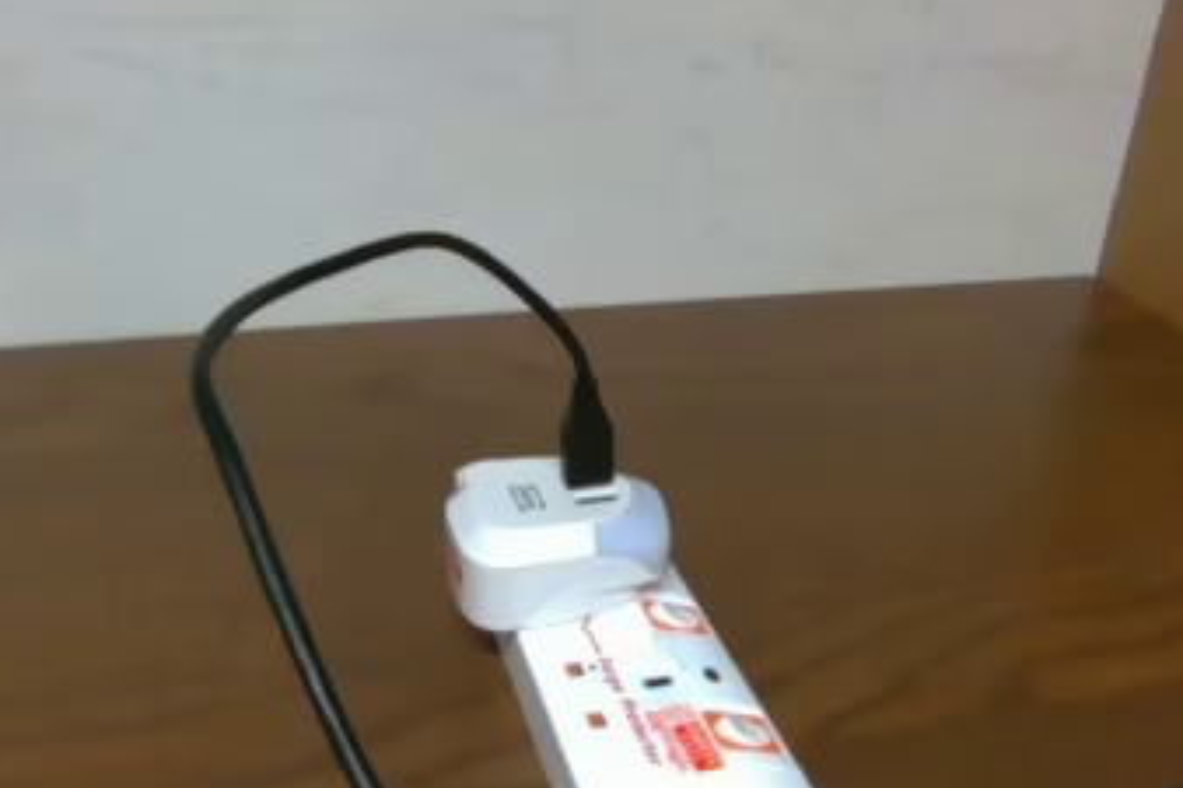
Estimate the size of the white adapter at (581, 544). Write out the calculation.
True span: about 6.8 cm
Opposite edges: (449, 544), (666, 544)
Apparent span = 666 - 449 = 217 px
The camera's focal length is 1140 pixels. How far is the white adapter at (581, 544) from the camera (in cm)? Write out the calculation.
Distance from the camera = focal length * true span / apparent span = 1140 * 6.8 / 217 = 35.7 cm
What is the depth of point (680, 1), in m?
0.578
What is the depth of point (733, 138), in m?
0.623
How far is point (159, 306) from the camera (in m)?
0.592
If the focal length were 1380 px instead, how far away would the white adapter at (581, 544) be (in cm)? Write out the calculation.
Distance from the camera = focal length * true span / apparent span = 1380 * 6.8 / 217 = 43.2 cm
